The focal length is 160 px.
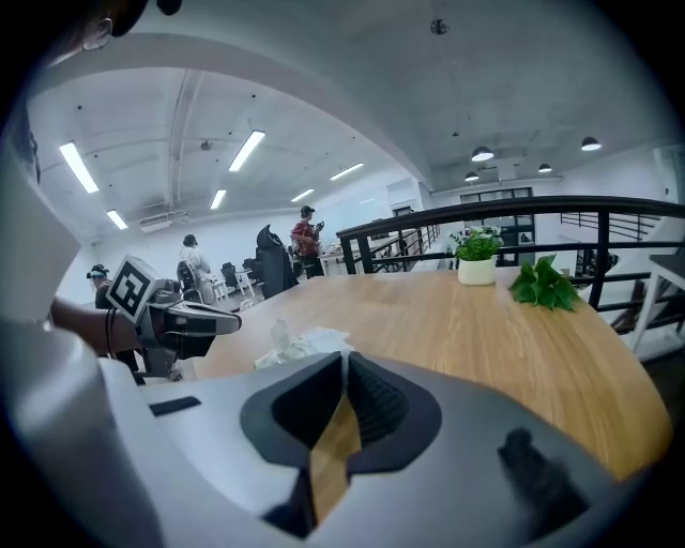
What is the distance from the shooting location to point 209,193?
4091 mm

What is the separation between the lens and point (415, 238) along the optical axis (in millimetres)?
3025

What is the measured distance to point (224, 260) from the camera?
16.201 ft

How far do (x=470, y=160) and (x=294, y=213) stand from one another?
7.10m

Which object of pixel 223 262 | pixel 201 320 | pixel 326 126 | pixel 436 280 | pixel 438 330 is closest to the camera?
pixel 201 320

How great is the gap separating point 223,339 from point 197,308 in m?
0.36

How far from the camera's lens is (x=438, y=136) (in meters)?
3.14

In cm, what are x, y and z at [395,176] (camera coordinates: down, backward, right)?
(-315.4, -459.5, 160.9)

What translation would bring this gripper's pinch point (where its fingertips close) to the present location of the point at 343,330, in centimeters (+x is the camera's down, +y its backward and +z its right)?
(8.9, -29.2, 0.1)

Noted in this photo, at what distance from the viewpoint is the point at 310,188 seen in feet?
19.62

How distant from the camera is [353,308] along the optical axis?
19.76 inches

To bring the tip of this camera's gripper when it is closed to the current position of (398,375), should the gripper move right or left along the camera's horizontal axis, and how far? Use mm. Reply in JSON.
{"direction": "right", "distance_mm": 34}

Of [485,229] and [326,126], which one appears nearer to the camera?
[485,229]

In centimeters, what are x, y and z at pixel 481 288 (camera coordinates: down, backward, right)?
(4.2, -39.8, 40.4)

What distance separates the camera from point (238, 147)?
281.4 centimetres

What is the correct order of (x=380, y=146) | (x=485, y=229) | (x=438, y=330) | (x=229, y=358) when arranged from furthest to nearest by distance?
(x=380, y=146) > (x=485, y=229) > (x=229, y=358) > (x=438, y=330)

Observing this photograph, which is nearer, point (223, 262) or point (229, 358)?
point (229, 358)

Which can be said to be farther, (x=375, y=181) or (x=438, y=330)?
(x=375, y=181)

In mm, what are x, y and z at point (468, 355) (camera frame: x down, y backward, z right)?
(136, -214, 205)

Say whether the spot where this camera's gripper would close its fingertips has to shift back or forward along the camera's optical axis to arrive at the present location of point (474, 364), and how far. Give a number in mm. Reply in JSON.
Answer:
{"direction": "forward", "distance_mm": 87}

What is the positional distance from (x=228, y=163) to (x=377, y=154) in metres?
4.33

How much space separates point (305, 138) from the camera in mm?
3395

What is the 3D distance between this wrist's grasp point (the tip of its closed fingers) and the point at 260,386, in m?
0.06

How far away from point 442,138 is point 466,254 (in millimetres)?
5115

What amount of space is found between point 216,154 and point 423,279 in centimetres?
493.2

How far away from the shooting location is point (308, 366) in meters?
0.08

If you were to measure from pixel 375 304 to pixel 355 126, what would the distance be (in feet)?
6.63
